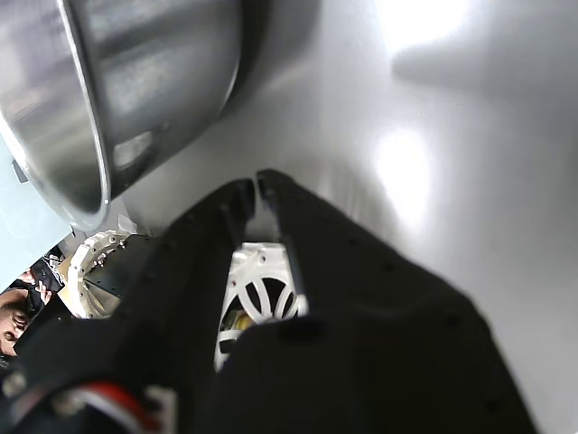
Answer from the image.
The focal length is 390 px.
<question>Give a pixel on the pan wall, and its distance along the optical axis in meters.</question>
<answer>(117, 99), 0.121 m</answer>
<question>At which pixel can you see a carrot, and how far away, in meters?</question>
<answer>Not in this picture</answer>
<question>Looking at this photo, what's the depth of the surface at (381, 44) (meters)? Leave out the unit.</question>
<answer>0.148</answer>
